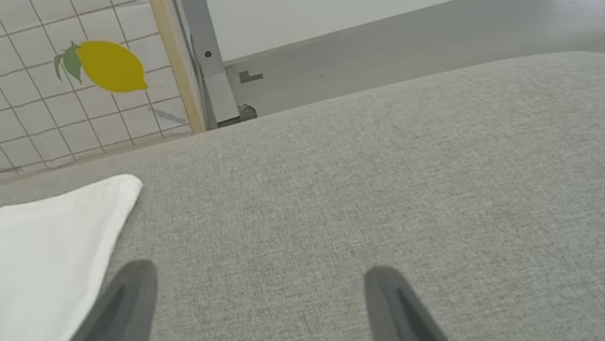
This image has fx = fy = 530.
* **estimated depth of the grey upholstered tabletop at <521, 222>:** 21.9cm.
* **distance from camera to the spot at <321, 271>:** 20.5cm.
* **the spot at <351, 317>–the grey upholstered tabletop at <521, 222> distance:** 8.2cm.
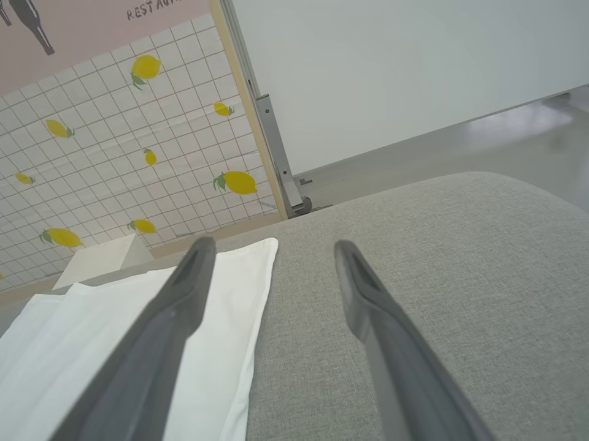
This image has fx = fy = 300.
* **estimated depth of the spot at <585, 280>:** 25.3cm.
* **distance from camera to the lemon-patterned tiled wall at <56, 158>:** 70.2cm.
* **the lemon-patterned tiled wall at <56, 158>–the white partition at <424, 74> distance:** 103.2cm.
